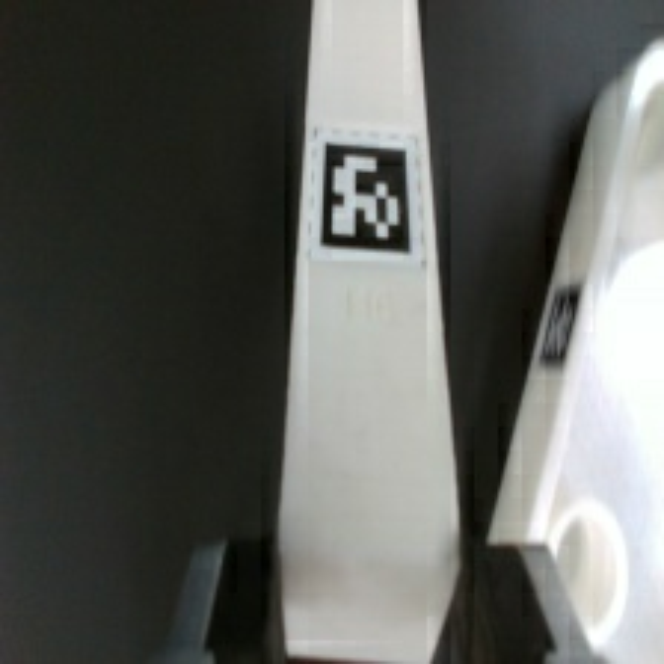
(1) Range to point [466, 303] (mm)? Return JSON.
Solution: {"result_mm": 216}
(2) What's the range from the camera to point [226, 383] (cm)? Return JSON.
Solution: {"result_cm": 21.1}
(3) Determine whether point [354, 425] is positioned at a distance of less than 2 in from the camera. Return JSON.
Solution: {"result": false}
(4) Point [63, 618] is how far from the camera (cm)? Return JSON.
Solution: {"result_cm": 20.3}
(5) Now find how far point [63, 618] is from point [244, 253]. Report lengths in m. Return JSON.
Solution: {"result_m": 0.118}
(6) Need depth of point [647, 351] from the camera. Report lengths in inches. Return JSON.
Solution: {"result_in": 8.5}
